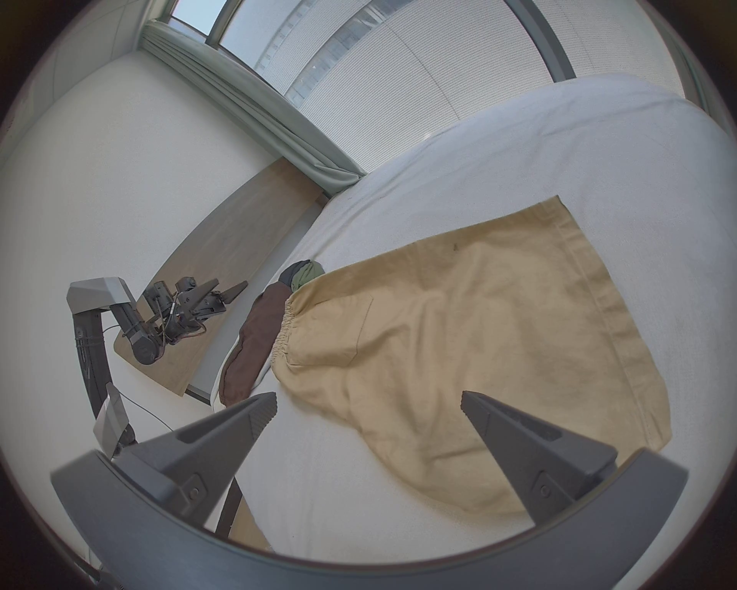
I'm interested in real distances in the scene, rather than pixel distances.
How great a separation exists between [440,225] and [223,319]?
0.968 metres

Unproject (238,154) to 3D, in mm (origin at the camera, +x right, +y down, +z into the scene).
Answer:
(-819, -896, 960)

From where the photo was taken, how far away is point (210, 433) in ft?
0.146

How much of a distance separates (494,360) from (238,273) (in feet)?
3.514

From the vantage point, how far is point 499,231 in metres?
0.194

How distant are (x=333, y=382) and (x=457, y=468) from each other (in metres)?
0.168

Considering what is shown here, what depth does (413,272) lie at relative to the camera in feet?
0.839

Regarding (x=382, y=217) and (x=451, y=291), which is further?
(x=382, y=217)

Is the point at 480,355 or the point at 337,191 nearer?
the point at 480,355

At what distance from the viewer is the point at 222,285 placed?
2.714 ft

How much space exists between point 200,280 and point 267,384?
0.723 meters

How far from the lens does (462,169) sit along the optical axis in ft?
1.232

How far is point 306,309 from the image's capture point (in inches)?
14.63

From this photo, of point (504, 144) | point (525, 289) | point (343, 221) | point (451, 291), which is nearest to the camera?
point (525, 289)

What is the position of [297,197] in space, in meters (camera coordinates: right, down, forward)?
(-0.458, -0.647, 1.186)

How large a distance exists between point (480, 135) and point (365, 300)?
0.601m

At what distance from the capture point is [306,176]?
4.077 ft

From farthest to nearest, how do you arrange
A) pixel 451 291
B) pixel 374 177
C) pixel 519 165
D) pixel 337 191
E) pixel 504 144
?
pixel 337 191 > pixel 374 177 > pixel 504 144 > pixel 519 165 > pixel 451 291

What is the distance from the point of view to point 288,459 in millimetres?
218

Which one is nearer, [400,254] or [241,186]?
[400,254]

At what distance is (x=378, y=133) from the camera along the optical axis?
39.02 inches

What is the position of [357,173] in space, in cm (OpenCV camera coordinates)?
(-6.6, -78.6, 115.2)

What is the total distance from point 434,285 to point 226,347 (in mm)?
972
